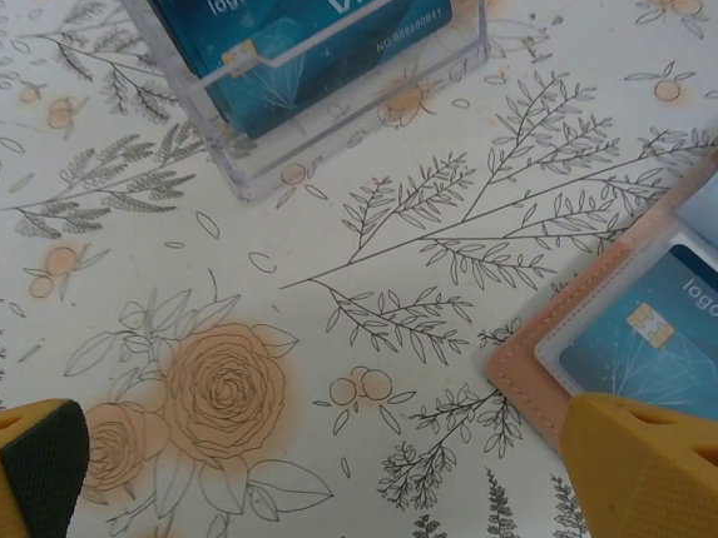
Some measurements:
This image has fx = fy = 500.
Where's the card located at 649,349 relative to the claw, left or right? right
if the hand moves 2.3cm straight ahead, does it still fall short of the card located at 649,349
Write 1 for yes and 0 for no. 1
